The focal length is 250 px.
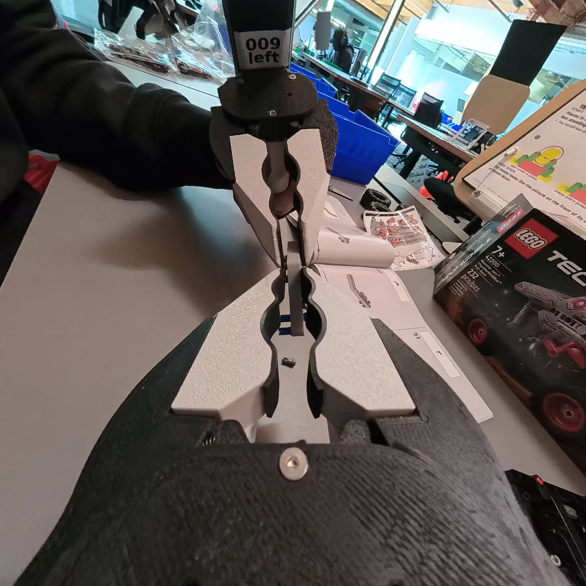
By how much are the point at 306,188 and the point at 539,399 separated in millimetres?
308

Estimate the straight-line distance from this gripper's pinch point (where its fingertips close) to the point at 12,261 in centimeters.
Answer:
20.4

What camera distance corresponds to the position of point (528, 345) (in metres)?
0.252

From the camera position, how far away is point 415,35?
4935mm

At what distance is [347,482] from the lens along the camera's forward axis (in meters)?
0.047

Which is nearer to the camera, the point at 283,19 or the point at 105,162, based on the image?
the point at 283,19

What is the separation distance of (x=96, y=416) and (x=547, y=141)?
61.5cm

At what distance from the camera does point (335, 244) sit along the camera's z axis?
0.967 ft

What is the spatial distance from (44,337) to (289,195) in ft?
0.670

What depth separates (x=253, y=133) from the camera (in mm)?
178

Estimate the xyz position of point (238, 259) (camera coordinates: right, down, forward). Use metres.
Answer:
(-0.056, -0.035, 0.253)

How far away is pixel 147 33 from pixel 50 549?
3.874 ft

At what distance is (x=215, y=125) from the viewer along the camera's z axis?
0.580ft

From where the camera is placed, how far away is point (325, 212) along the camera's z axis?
1.294 feet

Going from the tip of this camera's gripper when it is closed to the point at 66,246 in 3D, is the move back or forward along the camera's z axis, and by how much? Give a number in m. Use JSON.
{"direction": "forward", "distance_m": 0.039}

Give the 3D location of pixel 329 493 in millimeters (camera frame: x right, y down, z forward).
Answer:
(7, 37, 46)

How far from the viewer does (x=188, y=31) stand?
68.3cm

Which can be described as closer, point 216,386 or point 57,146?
point 216,386

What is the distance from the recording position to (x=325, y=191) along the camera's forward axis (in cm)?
16.5

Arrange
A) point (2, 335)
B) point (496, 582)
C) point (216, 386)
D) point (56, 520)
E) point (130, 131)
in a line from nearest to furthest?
point (496, 582)
point (216, 386)
point (56, 520)
point (2, 335)
point (130, 131)

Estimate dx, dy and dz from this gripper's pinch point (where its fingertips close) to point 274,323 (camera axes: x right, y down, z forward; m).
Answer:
(-0.008, 0.027, -0.046)

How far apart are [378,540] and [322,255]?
10.20 inches

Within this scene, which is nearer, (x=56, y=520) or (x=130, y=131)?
(x=56, y=520)

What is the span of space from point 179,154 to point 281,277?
0.206 meters

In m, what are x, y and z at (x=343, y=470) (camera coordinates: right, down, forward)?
(0.010, 0.035, 0.049)

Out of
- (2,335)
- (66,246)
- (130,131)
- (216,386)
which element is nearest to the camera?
(216,386)

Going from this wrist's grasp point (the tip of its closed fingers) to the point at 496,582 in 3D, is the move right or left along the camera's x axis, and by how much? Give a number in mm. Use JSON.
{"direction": "right", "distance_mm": 30}
